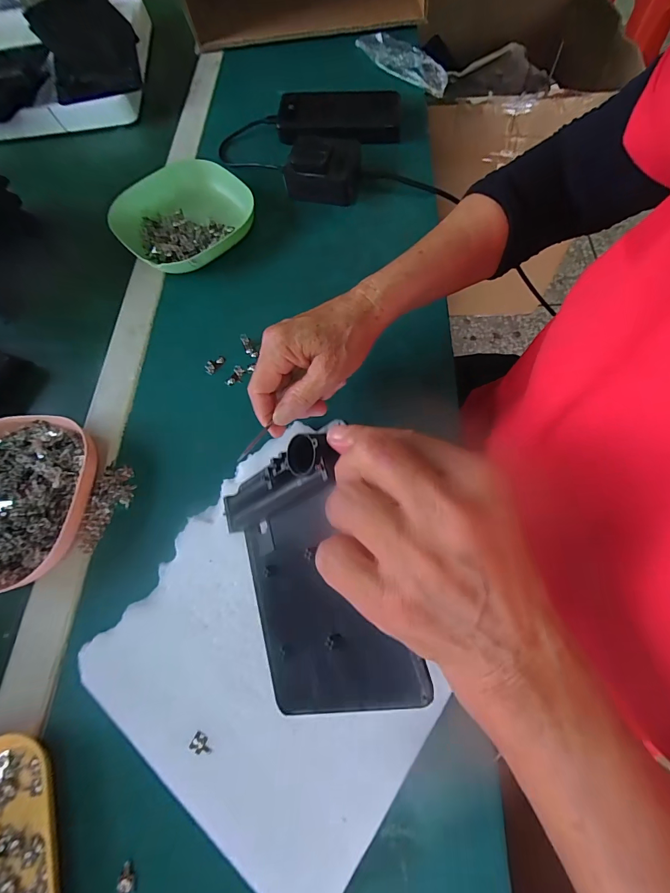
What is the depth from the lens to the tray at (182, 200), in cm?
43.6
